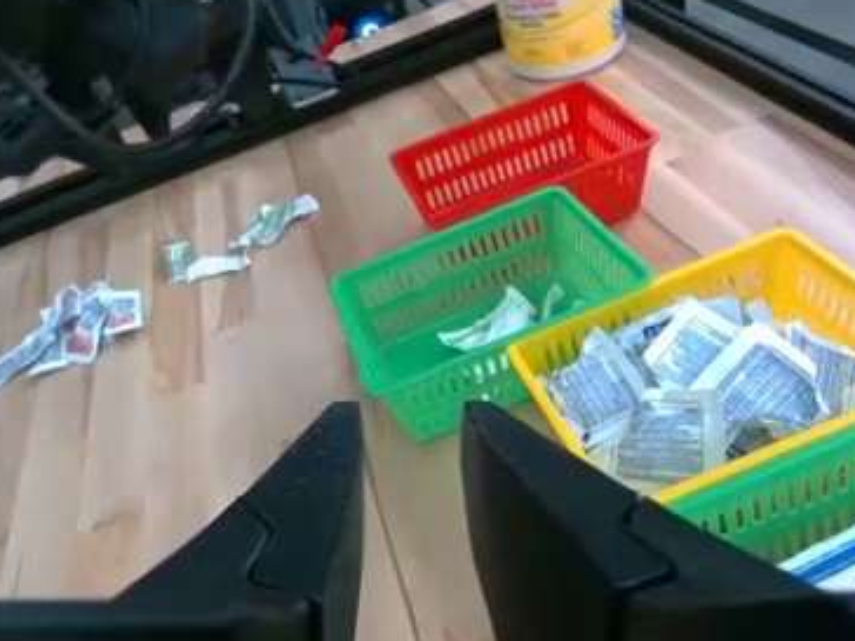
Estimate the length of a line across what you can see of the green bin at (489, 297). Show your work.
Actual size ~ 15.3 cm
Edge pixels: (357, 368), (631, 250)
Size in the image = sqrt((631 - 357)**2 + (368 - 250)**2) = 298 px
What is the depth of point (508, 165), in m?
0.565
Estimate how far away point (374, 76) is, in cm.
77.0
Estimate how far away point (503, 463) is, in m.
0.091
